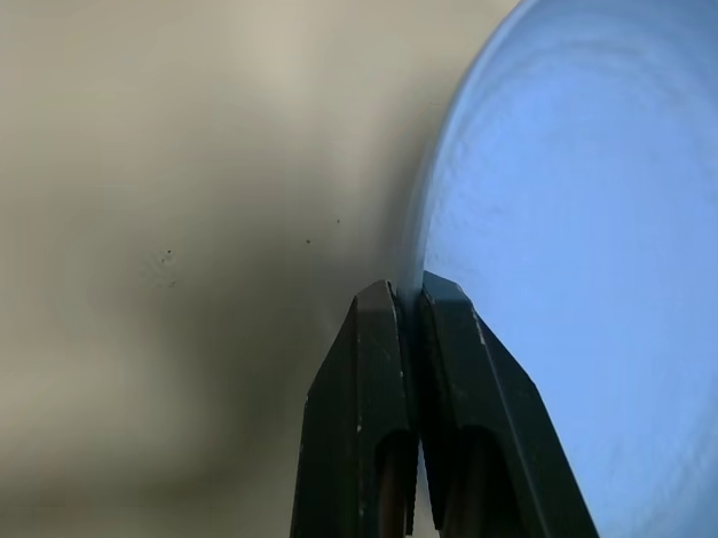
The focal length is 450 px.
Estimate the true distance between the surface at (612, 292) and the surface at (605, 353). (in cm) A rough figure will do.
approximately 2 cm

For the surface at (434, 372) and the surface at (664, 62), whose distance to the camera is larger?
the surface at (664, 62)

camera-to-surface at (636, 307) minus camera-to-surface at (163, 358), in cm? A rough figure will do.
approximately 5 cm

